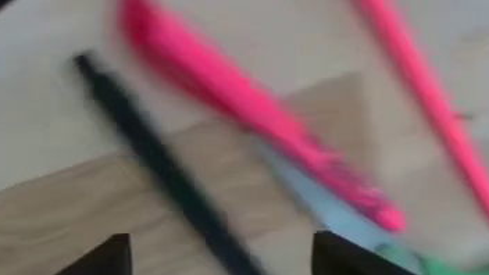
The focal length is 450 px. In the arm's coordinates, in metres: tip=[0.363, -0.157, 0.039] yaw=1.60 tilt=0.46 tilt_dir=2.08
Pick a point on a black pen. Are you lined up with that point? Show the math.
Black pen: at (197, 222)
Going straight down, the gripper lands at: (164, 217)
Error right in the image ≈ 0.011 m
Error up in the image ≈ -0.002 m
Image right, in the arm's axes = (cos(yaw), sin(yaw)) = (cos(1.60), sin(1.60)) = (-0.029, 1.000)
Image up, in the arm's axes = (-sin(yaw), cos(yaw)) = (-1.000, -0.029)
Move = error right * image right + error up * image up = 0.011 * (-0.029, 1.000) + (-0.002) * (-1.000, -0.029) = (0.002, 0.011) m
New position = tip + move = (0.363, -0.157) + (0.002, 0.011) = (0.365, -0.146) m
Length of the move = sqrt(0.002^2 + 0.011^2) = 0.011 m
Lined up (within 0.02 m)? 0.011 < 0.02, so yes
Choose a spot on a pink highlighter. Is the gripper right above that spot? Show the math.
Pink highlighter: at (246, 103)
Going straight down, the gripper lands at: (164, 217)
Error right in the image ≈ 0.026 m
Error up in the image ≈ 0.037 m
Image right, in the arm's axes = (cos(yaw), sin(yaw)) = (cos(1.60), sin(1.60)) = (-0.029, 1.000)
Image up, in the arm's axes = (-sin(yaw), cos(yaw)) = (-1.000, -0.029)
Move = error right * image right + error up * image up = 0.026 * (-0.029, 1.000) + 0.037 * (-1.000, -0.029) = (-0.038, 0.025) m
New position = tip + move = (0.363, -0.157) + (-0.038, 0.025) = (0.325, -0.132) m
Length of the move = sqrt((-0.038)^2 + 0.025^2) = 0.045 m
Lined up (within 0.02 m)? 0.045 >= 0.02, so no
